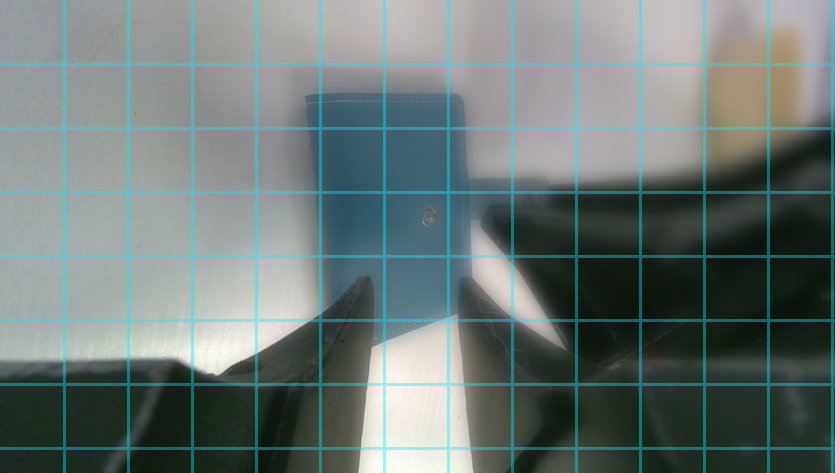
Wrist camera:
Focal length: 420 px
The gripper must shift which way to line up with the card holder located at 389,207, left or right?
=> left
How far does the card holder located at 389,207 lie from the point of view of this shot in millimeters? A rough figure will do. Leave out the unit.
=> 182
